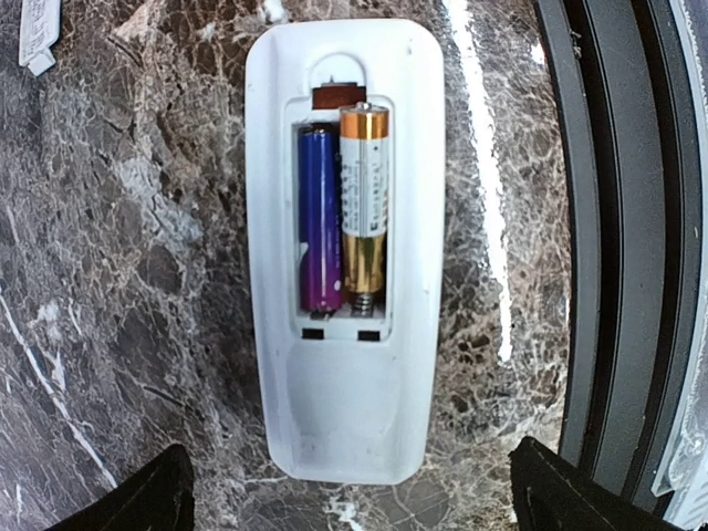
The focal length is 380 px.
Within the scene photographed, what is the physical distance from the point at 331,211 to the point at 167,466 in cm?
7.5

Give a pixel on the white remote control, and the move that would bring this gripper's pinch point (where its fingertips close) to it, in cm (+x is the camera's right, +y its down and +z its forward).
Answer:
(343,387), offset (-0.3, -2.4, 0.0)

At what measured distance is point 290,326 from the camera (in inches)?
3.62

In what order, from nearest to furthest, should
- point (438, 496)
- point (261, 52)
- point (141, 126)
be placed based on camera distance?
point (261, 52) < point (141, 126) < point (438, 496)

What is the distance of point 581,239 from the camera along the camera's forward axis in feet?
0.326

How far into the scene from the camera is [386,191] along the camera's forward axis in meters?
0.080

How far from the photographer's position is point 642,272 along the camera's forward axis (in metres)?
0.099

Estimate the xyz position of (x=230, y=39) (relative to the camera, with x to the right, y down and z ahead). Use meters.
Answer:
(-0.034, -0.068, 0.095)

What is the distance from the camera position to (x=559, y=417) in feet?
0.371

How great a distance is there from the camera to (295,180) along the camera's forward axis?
8.5 centimetres

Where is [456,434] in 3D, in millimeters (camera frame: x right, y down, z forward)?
(38, 57, 118)

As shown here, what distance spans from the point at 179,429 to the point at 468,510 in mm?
119

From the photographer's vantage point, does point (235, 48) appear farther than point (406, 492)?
No

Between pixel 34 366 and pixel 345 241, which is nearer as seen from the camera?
pixel 345 241

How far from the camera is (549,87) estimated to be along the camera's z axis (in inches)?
3.56

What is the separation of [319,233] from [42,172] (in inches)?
4.58

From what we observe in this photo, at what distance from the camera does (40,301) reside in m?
0.123

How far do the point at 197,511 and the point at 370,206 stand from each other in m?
0.157
